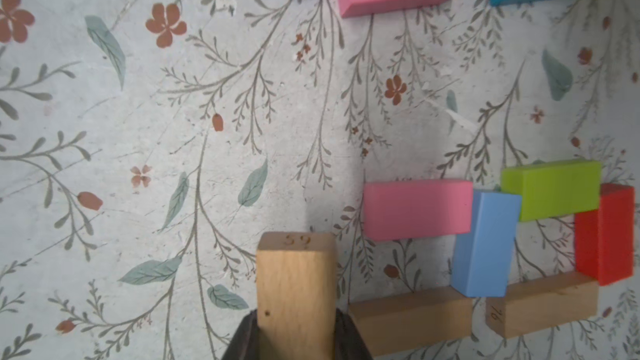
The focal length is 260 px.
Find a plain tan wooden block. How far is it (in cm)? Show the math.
Pixel: (550, 301)
Edges: (485, 317), (598, 289)
Apparent size = sqrt((598 - 485)^2 + (317 - 289)^2) = 116 px
Physical size: about 7.8 cm
Distance from the camera = focal length * physical size / apparent size = 260 * 7.8 / 116 = 17.5 cm
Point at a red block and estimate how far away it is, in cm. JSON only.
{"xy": [605, 251], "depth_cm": 17.4}
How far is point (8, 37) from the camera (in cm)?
11.5
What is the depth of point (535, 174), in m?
0.157
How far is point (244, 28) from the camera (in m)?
0.132
